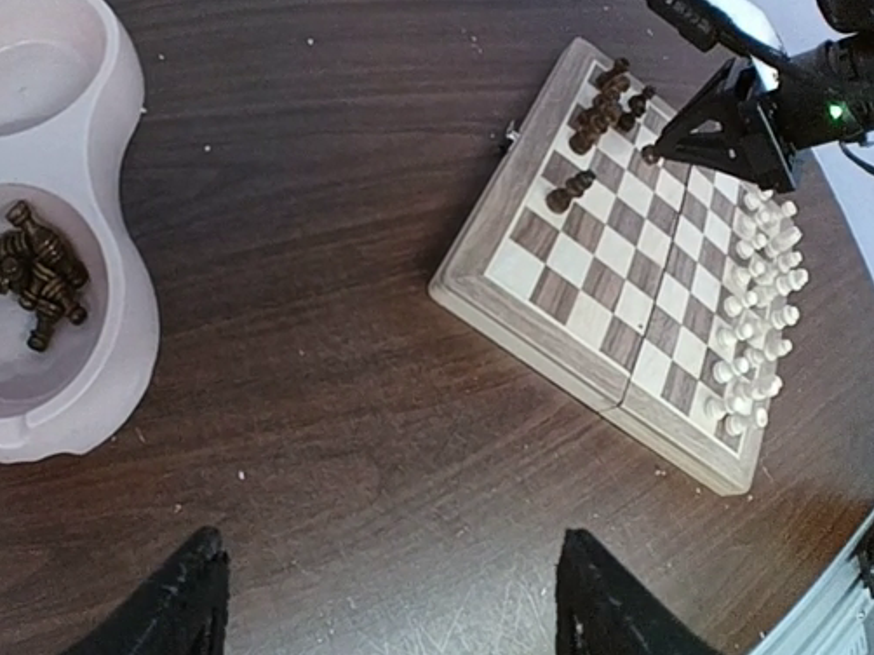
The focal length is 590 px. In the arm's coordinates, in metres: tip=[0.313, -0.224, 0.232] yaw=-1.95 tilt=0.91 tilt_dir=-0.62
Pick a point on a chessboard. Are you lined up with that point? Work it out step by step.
Chessboard: pixel (641, 291)
Going straight down, the gripper lands at: (272, 530)
Error right in the image ~ 0.242 m
Error up in the image ~ 0.155 m
Image right, in the arm's axes = (cos(yaw), sin(yaw)) = (cos(-1.95), sin(-1.95)) = (-0.370, -0.929)
Image up, in the arm's axes = (-sin(yaw), cos(yaw)) = (0.929, -0.370)
Move = error right * image right + error up * image up = 0.242 * (-0.370, -0.929) + 0.155 * (0.929, -0.370) = (0.054, -0.282) m
Target = tip + move = (0.313, -0.224) + (0.054, -0.282) = (0.367, -0.506) m
Distance to move = sqrt(0.054**2 + (-0.282)**2) = 0.287 m
Lined up (within 0.02 m)? 0.287 >= 0.02, so no
